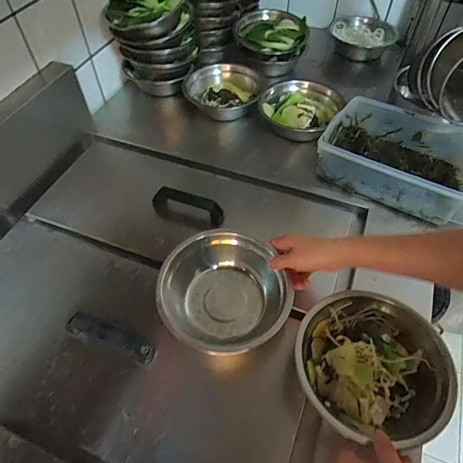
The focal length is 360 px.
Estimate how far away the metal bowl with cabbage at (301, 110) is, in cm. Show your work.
Endpoints: (257, 105), (345, 105)
Physical span ≈ 19.7 cm
Span in the image = 345 - 257 = 88 px
Depth = focal length × physical span / span in the image = 360 × 19.7 / 88 = 80.6 cm
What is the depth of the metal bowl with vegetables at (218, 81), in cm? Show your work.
Endpoints: (181, 87), (263, 87)
Physical span ≈ 19.5 cm
Span in the image = 263 - 181 = 82 px
Depth = focal length × physical span / span in the image = 360 × 19.5 / 82 = 85.6 cm
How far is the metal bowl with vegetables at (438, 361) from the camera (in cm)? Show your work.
Endpoints: (295, 369), (455, 369)
Physical span ≈ 21.4 cm
Span in the image = 455 - 295 = 160 px
Depth = focal length × physical span / span in the image = 360 × 21.4 / 160 = 48.1 cm
